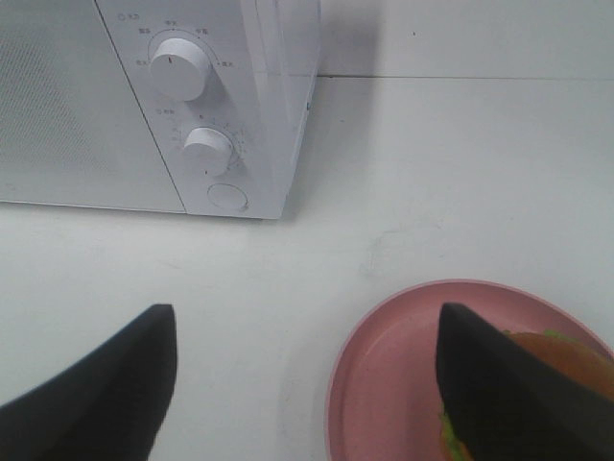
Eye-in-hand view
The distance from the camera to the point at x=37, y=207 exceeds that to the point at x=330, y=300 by 9 cm.
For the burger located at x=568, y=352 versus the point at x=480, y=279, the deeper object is the point at x=480, y=279.
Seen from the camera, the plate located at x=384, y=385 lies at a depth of 36 cm.
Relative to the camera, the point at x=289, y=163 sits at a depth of 45 cm.
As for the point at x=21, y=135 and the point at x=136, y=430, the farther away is the point at x=21, y=135.
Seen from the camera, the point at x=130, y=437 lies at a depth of 9 cm.
